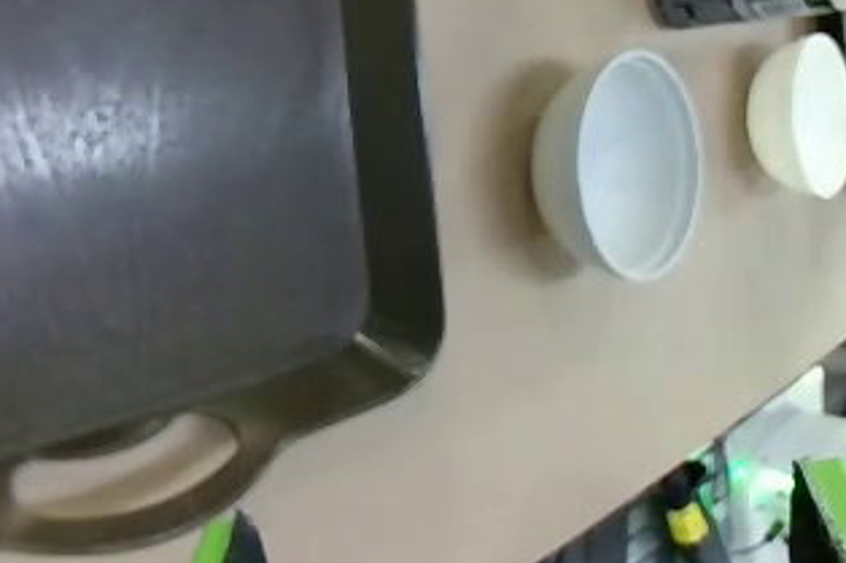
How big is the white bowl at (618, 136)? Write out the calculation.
Physical size ≈ 10.5 cm
Edges: (616, 57), (616, 273)
Size in pixels = 273 - 57 = 216 px
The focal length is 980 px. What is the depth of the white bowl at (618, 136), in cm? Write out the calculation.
Depth = focal length × physical size / size in pixels = 980 × 10.5 / 216 = 47.6 cm
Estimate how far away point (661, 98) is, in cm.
50.9
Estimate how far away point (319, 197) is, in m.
0.386
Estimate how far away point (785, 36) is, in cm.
68.9
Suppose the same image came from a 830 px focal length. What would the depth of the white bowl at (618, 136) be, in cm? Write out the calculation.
Depth = focal length × physical size / size in pixels = 830 × 10.5 / 216 = 40.3 cm
